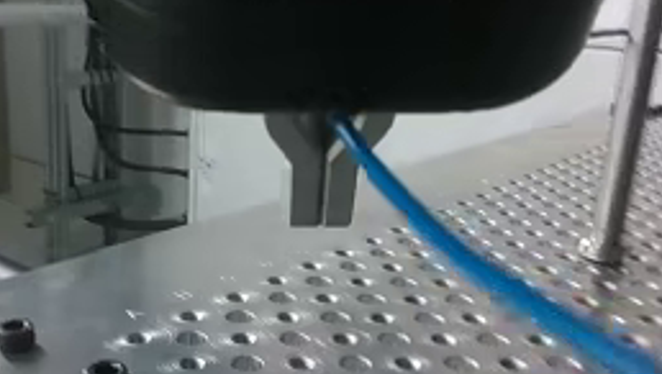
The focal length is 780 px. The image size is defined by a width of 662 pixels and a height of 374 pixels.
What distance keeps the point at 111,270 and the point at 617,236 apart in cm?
18.4

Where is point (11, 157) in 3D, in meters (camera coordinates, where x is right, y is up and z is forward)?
(-1.079, 0.099, 2.558)

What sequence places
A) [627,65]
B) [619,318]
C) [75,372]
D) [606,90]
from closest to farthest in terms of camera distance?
[75,372] < [619,318] < [627,65] < [606,90]

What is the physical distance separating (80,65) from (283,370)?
1871 millimetres

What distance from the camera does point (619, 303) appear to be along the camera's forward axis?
0.861ft

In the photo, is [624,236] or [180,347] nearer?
[180,347]

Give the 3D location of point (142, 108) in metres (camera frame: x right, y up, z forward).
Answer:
(-0.509, 0.212, 2.069)

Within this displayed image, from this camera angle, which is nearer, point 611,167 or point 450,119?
point 611,167

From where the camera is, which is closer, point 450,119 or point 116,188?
point 450,119

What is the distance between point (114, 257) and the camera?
26.6cm

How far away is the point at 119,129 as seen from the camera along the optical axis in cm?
204.9

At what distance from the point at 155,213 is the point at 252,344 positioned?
6.460ft

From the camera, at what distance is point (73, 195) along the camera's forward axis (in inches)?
77.87

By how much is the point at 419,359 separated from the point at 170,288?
82 millimetres

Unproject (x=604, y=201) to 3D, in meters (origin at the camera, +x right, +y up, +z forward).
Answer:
(0.100, -0.005, 0.299)

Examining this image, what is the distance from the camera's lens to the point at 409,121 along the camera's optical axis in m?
1.399

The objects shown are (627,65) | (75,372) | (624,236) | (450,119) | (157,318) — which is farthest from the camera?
(450,119)

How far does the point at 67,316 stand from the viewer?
0.218 metres

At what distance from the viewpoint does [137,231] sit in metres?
2.104

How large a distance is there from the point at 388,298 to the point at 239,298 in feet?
0.155

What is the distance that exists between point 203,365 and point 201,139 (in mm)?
1545

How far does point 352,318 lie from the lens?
23.2cm

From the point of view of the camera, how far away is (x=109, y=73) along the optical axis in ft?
6.522
